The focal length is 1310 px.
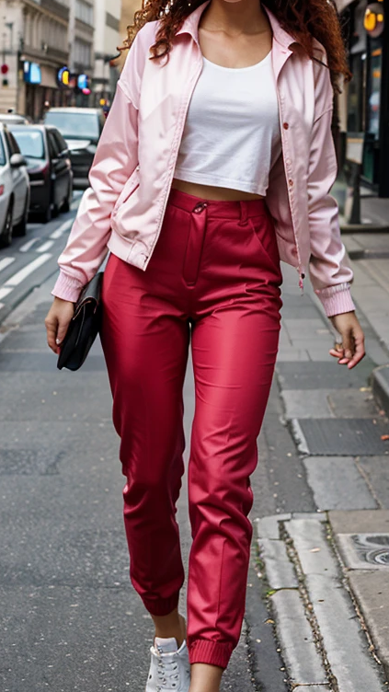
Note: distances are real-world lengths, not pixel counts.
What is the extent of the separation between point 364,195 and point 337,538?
1877 cm

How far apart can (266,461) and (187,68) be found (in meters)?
3.66

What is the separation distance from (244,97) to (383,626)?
178 centimetres

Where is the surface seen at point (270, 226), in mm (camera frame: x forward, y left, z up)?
(3214, -187, 292)

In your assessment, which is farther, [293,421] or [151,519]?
[293,421]

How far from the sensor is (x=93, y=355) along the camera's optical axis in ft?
31.8

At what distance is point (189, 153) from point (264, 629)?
5.72 ft

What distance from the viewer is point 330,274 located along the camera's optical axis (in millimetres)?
3315

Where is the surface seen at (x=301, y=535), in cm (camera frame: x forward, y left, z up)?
(520, -42, -75)

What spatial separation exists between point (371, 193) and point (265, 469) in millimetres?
17618

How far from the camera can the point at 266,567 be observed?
15.8ft

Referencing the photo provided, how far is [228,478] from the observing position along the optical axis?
302cm

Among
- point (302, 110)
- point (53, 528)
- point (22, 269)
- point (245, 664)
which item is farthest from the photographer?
point (22, 269)

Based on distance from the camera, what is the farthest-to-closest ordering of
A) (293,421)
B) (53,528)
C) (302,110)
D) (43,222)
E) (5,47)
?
(5,47) → (43,222) → (293,421) → (53,528) → (302,110)

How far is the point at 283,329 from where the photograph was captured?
34.3 feet

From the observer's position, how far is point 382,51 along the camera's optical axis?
2274cm

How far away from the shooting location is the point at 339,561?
4.82 m

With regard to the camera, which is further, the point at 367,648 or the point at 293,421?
the point at 293,421

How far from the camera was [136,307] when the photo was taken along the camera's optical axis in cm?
316

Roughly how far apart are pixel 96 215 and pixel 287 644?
1.54 metres

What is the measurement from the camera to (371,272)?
13.4 m

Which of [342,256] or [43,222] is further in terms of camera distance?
[43,222]

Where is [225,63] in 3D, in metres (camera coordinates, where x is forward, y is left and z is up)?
(3.15, -0.08, 0.68)
